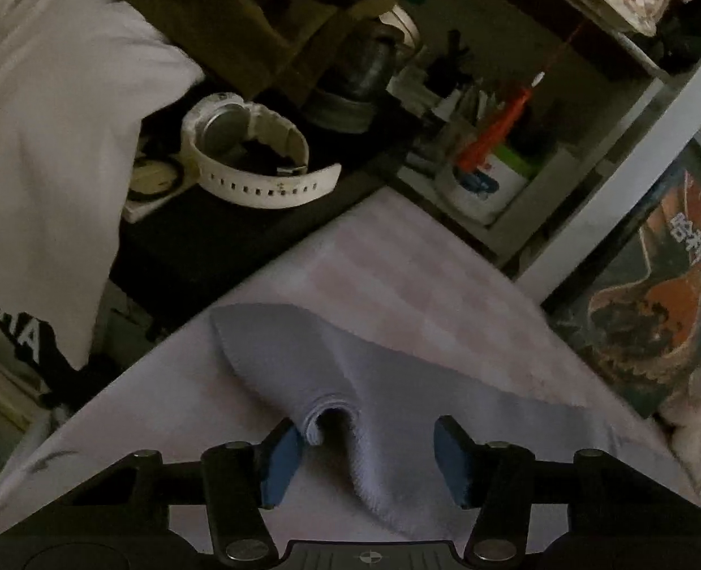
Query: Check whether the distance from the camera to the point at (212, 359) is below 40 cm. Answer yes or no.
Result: Yes.
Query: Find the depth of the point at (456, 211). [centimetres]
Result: About 47.8 cm.
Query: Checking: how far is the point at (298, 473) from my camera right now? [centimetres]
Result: About 14.8 cm.
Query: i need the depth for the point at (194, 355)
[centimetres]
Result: About 16.3 cm.
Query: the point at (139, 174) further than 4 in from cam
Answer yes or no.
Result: Yes.
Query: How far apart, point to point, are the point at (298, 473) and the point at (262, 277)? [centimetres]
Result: About 10.8 cm.
